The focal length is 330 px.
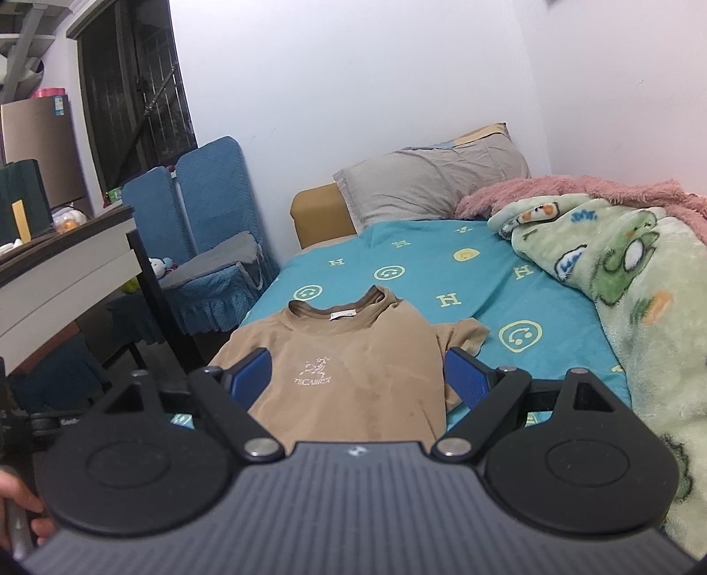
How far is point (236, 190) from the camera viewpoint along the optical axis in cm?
137.0

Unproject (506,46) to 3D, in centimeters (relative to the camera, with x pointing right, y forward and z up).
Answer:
(59.6, 100.8, 93.5)

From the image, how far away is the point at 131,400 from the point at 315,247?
1.09 metres

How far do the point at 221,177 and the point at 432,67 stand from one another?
102.0cm

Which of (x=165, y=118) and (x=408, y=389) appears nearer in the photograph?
(x=408, y=389)

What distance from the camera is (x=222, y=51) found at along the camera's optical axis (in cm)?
114.3

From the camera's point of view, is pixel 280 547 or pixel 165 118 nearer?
pixel 280 547

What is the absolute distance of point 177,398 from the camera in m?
0.08

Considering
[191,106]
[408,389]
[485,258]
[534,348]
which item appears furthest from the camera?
[191,106]

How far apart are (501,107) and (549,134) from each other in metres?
0.23

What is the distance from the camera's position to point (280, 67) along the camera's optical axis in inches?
45.88

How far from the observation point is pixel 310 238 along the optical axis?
1.27 metres

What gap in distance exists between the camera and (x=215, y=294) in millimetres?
1125

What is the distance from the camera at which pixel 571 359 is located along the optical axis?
38.0 cm

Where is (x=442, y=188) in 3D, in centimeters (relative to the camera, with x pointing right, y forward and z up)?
(27.8, 106.4, 29.6)

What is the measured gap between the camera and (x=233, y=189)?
136.9 centimetres

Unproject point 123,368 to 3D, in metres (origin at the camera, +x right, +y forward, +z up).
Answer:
(-1.312, 1.432, -0.511)

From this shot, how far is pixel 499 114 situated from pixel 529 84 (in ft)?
0.67

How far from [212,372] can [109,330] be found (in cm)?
203.9

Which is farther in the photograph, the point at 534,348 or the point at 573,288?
the point at 573,288

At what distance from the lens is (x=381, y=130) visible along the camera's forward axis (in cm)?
122.5

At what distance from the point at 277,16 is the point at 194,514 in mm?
1578

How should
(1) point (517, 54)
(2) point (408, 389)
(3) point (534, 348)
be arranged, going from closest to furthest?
1. (2) point (408, 389)
2. (3) point (534, 348)
3. (1) point (517, 54)
